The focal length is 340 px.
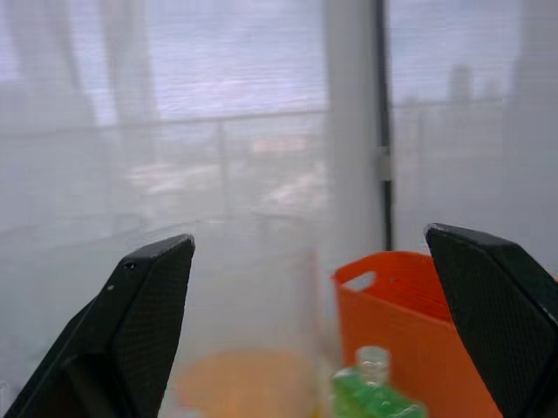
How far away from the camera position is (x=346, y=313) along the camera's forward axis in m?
0.450

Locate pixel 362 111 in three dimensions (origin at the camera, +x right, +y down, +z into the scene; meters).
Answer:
(0.180, -0.208, 0.734)

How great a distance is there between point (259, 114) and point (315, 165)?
0.521 feet

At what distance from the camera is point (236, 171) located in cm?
70.3

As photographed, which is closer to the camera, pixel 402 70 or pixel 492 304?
pixel 492 304

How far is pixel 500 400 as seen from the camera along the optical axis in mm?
71

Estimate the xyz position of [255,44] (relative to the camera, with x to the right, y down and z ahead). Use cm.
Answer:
(-4.6, -31.9, 66.5)

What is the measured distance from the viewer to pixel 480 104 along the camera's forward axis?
78.6 cm

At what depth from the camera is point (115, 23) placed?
60.0cm

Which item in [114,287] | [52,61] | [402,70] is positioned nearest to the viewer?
[114,287]

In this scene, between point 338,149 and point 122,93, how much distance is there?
1.442ft

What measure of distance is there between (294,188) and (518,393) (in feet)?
2.211

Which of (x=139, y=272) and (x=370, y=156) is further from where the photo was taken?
(x=370, y=156)

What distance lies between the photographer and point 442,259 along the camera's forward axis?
9.5 centimetres

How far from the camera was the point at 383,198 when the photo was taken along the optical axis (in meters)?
0.774

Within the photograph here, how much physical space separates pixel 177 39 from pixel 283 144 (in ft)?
0.924

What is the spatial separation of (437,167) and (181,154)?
57.2cm

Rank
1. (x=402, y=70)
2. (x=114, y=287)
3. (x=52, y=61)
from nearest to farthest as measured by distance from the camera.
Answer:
(x=114, y=287)
(x=52, y=61)
(x=402, y=70)

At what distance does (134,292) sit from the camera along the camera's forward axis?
0.066 m

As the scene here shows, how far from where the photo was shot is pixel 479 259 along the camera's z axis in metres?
0.076

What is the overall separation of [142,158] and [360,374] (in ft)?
1.728

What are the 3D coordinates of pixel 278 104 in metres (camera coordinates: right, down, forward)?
(0.000, -0.211, 0.694)

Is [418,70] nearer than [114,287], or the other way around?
[114,287]
